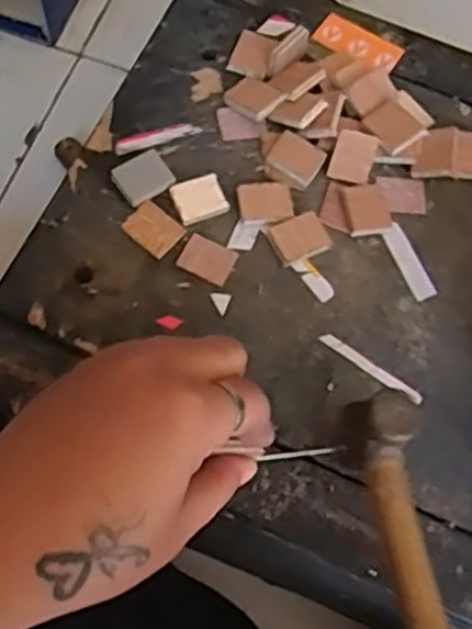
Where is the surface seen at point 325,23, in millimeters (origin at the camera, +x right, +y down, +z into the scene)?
(48, -157, 408)

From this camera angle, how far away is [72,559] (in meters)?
0.224

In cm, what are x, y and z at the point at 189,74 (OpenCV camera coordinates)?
(-2.4, -12.4, 38.6)

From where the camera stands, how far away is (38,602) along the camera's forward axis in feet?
0.734

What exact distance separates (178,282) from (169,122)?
3.46 inches

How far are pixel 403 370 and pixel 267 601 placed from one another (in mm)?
230

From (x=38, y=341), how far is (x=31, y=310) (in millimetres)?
14

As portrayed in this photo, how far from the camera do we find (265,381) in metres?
0.330

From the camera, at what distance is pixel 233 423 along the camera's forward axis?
0.256 meters

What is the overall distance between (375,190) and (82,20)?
16.00 inches

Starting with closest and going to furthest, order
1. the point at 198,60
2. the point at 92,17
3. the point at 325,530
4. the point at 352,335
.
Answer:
the point at 325,530 → the point at 352,335 → the point at 198,60 → the point at 92,17

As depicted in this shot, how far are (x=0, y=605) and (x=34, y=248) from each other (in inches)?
6.64

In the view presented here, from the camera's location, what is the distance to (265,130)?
0.377m

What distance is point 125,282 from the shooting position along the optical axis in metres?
0.341

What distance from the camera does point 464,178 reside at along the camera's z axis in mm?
376

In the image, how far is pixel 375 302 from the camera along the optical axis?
35.2cm

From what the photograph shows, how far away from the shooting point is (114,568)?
9.06 inches

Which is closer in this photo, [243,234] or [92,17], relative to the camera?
[243,234]

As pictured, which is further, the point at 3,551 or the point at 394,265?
the point at 394,265

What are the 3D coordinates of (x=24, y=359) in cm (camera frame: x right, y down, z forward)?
(-9.2, 2.0, 32.5)

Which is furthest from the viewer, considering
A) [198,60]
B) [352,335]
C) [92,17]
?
[92,17]

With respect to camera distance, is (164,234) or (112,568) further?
(164,234)

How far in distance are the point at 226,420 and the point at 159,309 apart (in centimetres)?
9.8
